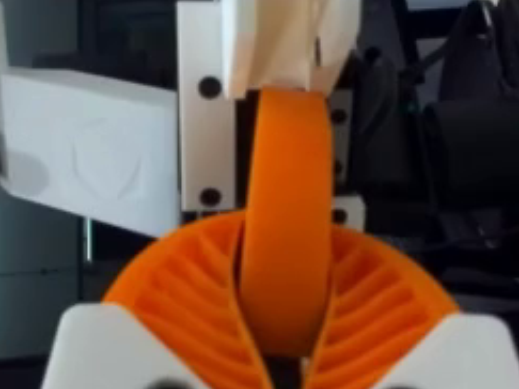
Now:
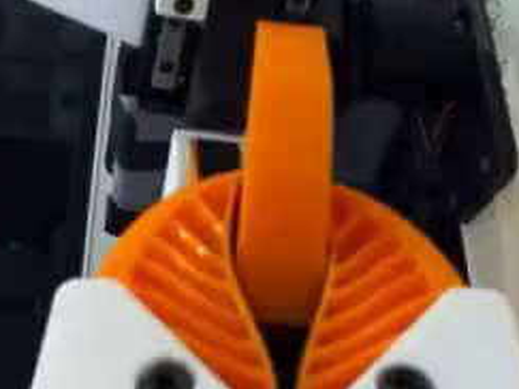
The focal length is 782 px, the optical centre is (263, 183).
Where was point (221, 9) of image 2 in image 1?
hidden
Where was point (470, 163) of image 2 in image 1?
out of view
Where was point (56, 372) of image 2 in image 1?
on the gripper
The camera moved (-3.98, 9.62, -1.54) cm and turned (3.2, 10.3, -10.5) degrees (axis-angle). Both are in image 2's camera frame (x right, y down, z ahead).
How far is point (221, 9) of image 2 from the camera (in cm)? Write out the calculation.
In image 1: hidden, so can't triangulate
Depth by eye ~ 28.8 cm
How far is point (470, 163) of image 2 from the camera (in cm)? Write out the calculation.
In image 1: out of view, so can't triangulate
Depth by eye ~ 41.1 cm
